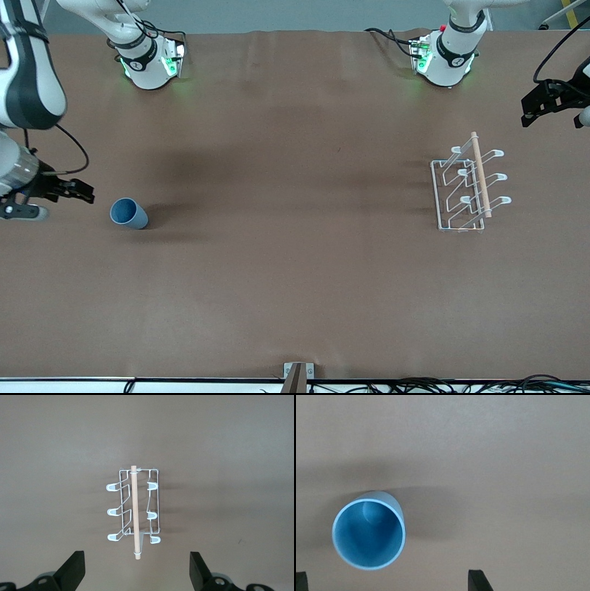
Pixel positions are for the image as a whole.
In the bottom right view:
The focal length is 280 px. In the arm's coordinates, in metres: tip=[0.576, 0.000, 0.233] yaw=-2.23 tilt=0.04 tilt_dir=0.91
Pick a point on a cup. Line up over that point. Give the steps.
Cup: at (369, 530)
Spot straight below the gripper: (401, 515)
Error right in the image ~ -0.049 m
Error up in the image ~ -0.043 m
Image right, in the arm's axes = (cos(yaw), sin(yaw)) = (cos(-2.23), sin(-2.23)) = (-0.612, -0.790)
Image up, in the arm's axes = (-sin(yaw), cos(yaw)) = (0.790, -0.612)
Move = error right * image right + error up * image up = -0.049 * (-0.612, -0.790) + (-0.043) * (0.790, -0.612) = (-0.004, 0.065) m
New position = tip + move = (0.576, 0.000) + (-0.004, 0.065) = (0.572, 0.065) m
Length of the move = sqrt((-0.004)**2 + 0.065**2) = 0.065 m
Lined up to begin with (within 0.02 m)? 0.065 >= 0.02, so no
